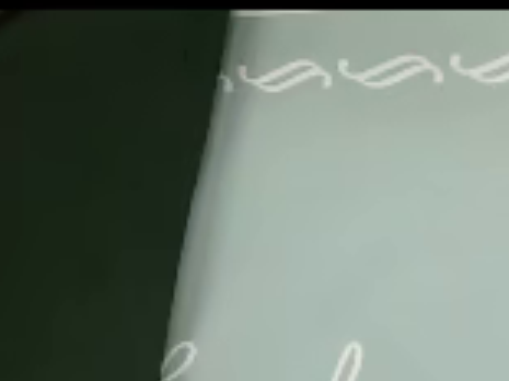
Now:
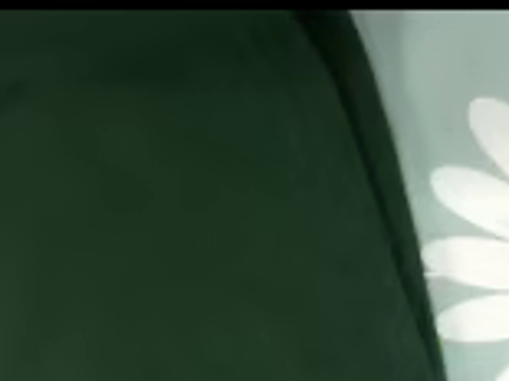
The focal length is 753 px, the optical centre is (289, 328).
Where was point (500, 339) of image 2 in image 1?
out of view
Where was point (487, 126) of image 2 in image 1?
out of view
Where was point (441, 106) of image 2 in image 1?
out of view
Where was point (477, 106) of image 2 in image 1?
out of view
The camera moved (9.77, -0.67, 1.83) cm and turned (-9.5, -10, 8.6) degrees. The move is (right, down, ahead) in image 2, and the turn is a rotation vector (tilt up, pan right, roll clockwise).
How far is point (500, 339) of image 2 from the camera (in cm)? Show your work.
Match in image 1: out of view, so can't triangulate
Depth ≈ 21.4 cm
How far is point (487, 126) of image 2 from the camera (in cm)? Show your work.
Match in image 1: out of view, so can't triangulate
Depth ≈ 18.9 cm
